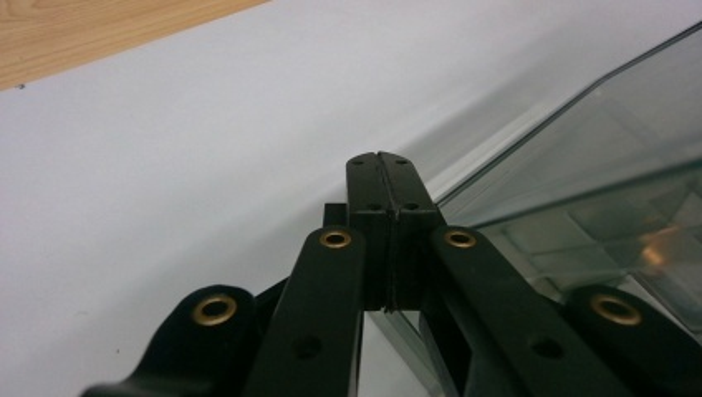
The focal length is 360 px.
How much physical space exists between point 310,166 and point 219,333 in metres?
0.155

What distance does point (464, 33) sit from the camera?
29.0 centimetres

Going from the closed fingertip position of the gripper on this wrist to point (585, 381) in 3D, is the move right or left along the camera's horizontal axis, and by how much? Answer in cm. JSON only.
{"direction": "right", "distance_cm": 2.0}

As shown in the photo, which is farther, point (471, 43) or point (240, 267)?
point (471, 43)

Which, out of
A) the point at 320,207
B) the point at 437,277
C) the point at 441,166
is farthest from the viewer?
the point at 441,166

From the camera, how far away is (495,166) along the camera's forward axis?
0.234 m

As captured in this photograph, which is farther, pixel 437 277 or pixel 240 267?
pixel 240 267

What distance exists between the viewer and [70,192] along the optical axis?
172 millimetres

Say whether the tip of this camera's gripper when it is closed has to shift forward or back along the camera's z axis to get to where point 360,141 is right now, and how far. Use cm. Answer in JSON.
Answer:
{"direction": "forward", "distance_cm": 10.9}

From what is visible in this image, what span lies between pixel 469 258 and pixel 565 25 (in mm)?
352

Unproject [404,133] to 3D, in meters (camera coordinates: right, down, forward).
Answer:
(0.034, -0.042, 0.230)

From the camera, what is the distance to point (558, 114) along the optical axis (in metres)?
0.270

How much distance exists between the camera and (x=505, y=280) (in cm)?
6.5

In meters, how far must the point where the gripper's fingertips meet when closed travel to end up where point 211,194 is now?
0.111

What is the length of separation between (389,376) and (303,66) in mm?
191

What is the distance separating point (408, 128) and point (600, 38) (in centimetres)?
23.8

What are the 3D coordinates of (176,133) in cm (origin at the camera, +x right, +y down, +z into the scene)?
(-9.6, -3.6, 19.7)

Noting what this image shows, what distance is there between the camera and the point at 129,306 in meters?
0.155

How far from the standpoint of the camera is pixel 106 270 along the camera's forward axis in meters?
0.160

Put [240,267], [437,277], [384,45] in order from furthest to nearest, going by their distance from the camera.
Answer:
[384,45] → [240,267] → [437,277]

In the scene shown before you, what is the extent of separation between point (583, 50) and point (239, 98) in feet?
0.981

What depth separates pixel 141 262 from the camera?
164mm

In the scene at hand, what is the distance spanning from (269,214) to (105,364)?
9.3 cm

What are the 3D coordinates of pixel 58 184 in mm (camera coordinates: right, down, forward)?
(-141, -7, 172)

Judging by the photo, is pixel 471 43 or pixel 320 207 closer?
pixel 320 207

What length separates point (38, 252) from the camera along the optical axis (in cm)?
15.8

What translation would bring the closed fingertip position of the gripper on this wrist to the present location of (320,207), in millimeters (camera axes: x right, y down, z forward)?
(-26, 3, 83)
